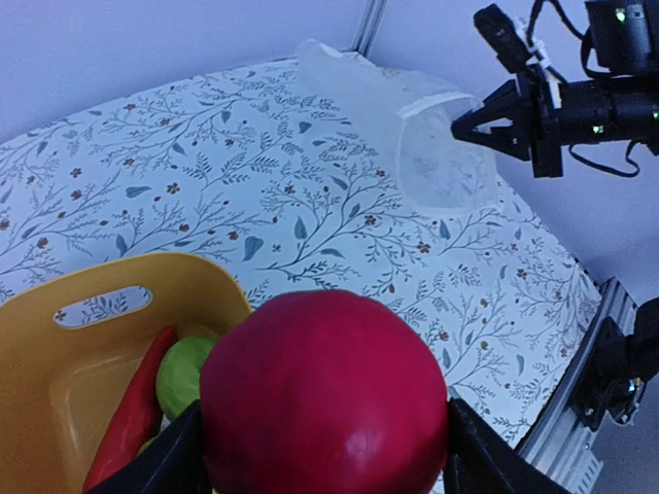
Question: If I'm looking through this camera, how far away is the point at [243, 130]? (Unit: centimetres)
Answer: Depth: 47.0 cm.

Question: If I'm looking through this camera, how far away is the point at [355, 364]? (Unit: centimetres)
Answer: Depth: 7.4 cm.

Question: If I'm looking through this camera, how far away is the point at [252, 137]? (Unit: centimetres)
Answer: Depth: 46.6 cm.

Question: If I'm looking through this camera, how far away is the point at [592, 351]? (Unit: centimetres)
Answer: Depth: 39.5 cm.

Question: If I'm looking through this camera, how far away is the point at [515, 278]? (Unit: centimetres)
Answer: Depth: 43.8 cm.

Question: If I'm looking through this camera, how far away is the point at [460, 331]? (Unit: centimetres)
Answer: Depth: 37.1 cm.

